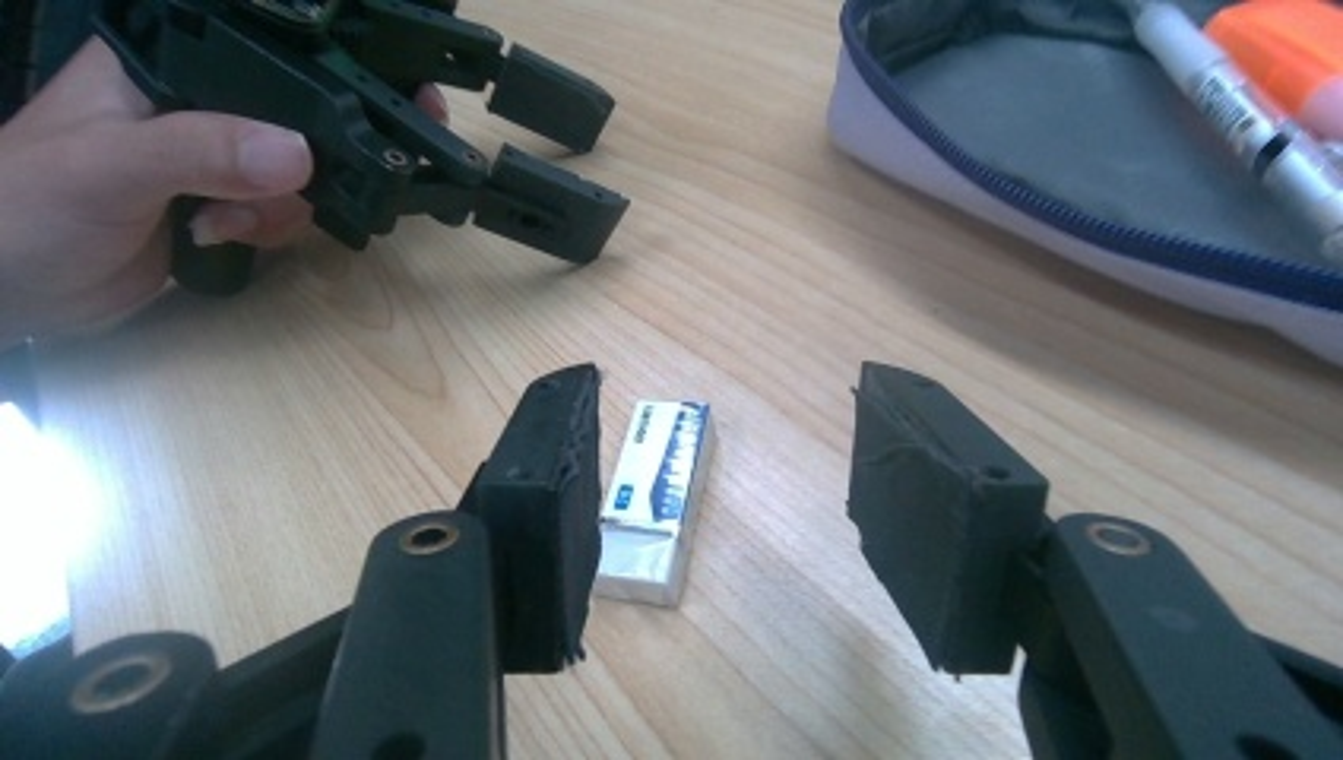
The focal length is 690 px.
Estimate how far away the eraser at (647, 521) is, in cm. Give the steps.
True size ≈ 4.3 cm
Edge pixels: (632, 599), (672, 404)
Size in the image = √((672 − 632)² + (599 − 404)²) = 199 px
Distance from the camera = focal length × true size / size in the image = 690 × 4.3 / 199 = 14.9 cm
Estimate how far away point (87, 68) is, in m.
0.162
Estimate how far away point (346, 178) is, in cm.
16.6
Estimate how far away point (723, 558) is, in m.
0.141
